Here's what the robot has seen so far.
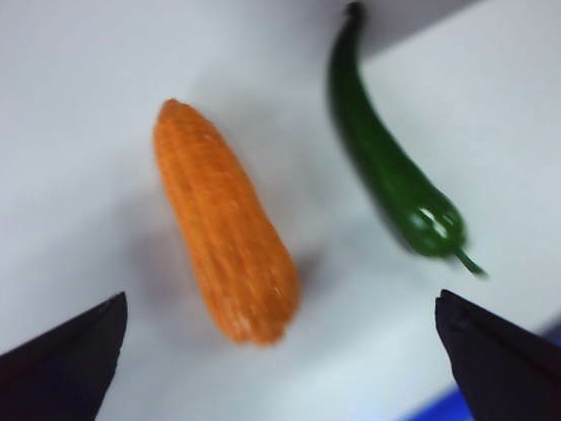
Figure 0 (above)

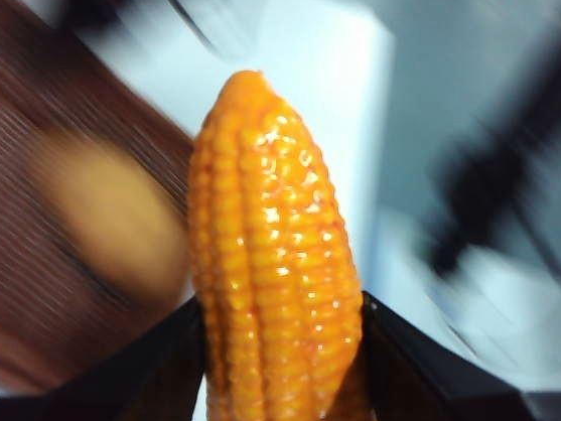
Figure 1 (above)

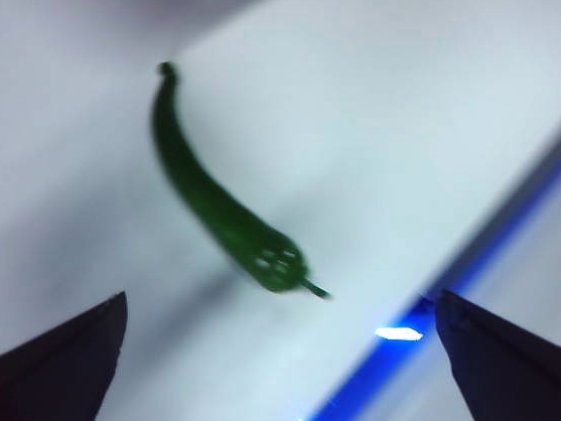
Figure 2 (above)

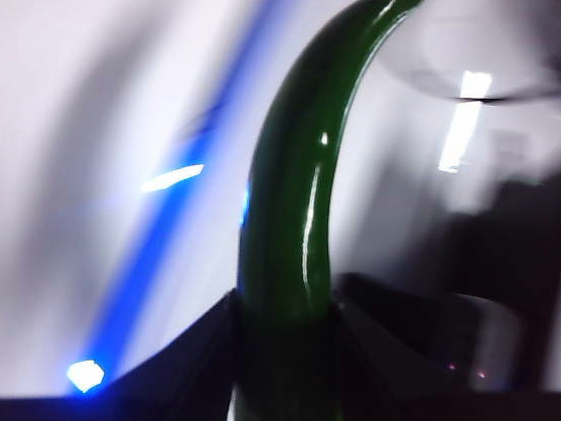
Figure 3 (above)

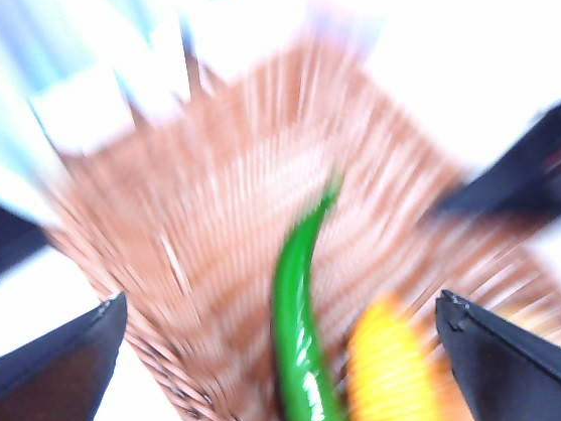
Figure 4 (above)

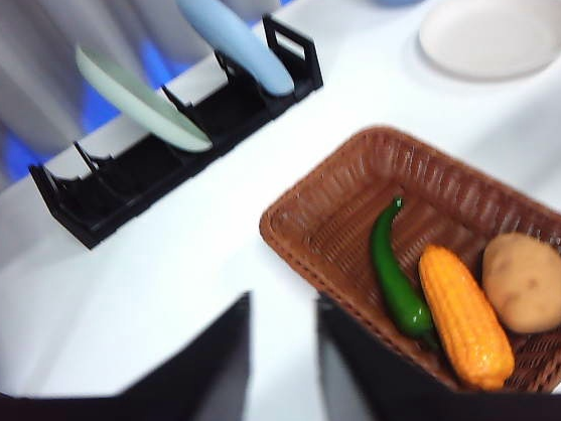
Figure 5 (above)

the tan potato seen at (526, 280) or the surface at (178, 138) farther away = surface at (178, 138)
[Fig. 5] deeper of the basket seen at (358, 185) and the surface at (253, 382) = basket seen at (358, 185)
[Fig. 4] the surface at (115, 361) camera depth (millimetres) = 130
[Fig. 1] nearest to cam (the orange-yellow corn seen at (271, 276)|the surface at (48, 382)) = orange-yellow corn seen at (271, 276)
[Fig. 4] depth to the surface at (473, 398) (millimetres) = 121
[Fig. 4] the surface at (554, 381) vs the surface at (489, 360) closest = surface at (554, 381)
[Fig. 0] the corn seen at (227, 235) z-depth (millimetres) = 207
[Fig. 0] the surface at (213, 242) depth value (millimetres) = 208
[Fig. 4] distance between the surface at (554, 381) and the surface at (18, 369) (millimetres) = 103
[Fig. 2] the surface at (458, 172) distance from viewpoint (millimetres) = 320
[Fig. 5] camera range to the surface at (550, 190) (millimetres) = 477
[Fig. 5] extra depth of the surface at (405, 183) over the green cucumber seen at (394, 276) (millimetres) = 90
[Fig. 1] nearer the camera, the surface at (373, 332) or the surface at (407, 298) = surface at (373, 332)
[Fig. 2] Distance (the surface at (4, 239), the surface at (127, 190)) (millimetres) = 71
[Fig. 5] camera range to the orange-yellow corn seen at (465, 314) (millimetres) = 369
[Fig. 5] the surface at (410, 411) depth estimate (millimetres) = 62
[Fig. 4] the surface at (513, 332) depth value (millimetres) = 105
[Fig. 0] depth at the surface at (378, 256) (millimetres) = 265
